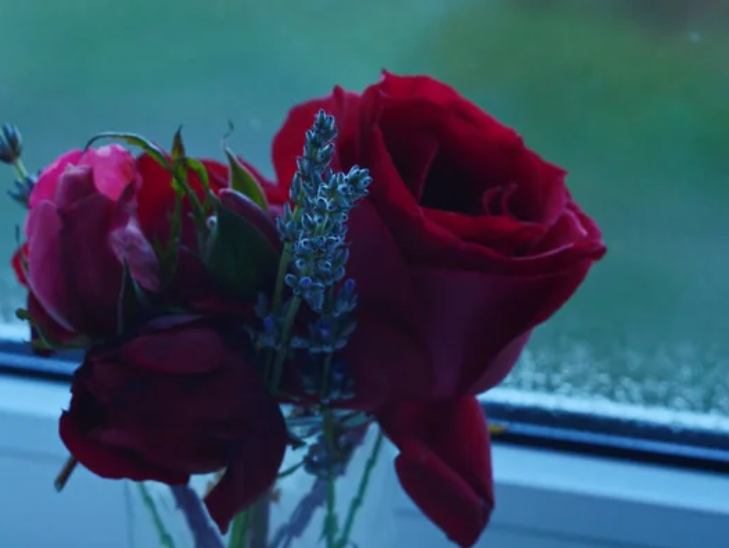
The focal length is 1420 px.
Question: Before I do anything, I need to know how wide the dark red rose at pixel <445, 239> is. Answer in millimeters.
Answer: That'd be about 73 mm.

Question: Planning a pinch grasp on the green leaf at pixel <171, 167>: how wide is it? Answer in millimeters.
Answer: 6 mm wide.

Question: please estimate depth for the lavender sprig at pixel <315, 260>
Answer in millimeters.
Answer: 300 mm.

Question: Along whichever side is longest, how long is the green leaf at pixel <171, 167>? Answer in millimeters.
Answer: Around 30 mm long.

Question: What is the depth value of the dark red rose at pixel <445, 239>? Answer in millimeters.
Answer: The camera is 307 mm from the dark red rose at pixel <445, 239>.

